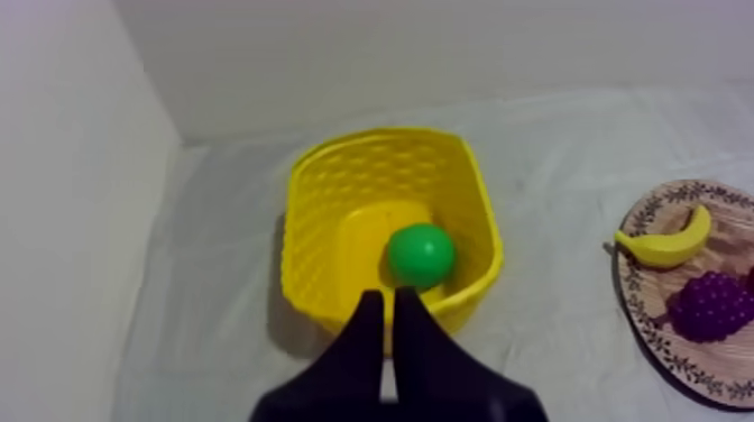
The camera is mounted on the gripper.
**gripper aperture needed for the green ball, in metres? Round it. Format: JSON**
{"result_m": 0.07}

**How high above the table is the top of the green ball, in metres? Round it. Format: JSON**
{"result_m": 0.06}

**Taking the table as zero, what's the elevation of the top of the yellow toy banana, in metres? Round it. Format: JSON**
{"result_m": 0.04}

